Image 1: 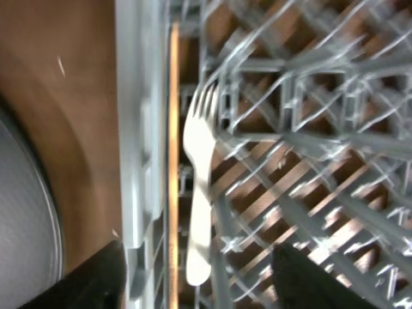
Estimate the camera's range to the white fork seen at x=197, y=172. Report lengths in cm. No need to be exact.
About 21cm.
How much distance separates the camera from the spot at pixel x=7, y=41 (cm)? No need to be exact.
About 22cm.
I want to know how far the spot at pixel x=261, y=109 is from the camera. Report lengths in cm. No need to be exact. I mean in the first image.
Depth: 22cm.
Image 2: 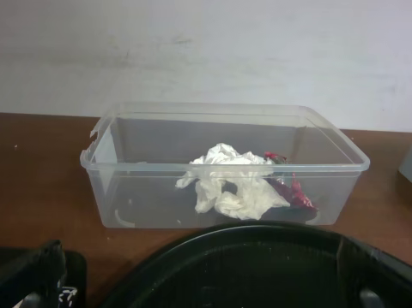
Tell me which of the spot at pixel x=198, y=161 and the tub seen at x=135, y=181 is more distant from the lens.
the spot at pixel x=198, y=161
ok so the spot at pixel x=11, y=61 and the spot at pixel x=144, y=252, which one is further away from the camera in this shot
I think the spot at pixel x=11, y=61.
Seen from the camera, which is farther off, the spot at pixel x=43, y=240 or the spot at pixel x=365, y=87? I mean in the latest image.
The spot at pixel x=365, y=87.
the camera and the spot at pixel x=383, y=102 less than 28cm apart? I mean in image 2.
Nope
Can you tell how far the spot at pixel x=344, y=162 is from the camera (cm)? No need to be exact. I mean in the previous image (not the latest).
Its depth is about 25cm.
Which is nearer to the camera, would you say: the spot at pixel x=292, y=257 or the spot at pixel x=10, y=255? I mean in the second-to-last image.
Going with the spot at pixel x=292, y=257.
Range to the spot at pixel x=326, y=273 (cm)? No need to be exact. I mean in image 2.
29cm, roughly.
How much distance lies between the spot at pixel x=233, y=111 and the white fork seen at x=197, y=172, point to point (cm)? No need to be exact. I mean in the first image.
About 6cm, straight-line.
